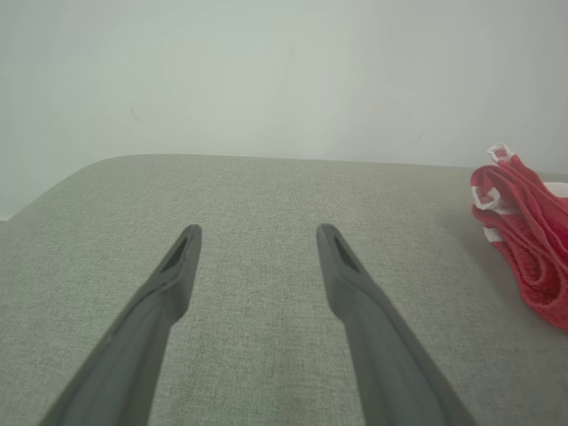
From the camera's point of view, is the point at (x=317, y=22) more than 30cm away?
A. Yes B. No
A. Yes
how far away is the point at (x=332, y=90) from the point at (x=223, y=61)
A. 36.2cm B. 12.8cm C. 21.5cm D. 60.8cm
C. 21.5cm
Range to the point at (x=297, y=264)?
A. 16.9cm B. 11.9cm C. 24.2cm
C. 24.2cm
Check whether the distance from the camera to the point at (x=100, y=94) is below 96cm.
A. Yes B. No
A. Yes
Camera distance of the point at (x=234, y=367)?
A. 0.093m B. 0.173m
B. 0.173m
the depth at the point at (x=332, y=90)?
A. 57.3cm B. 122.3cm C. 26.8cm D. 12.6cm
A. 57.3cm
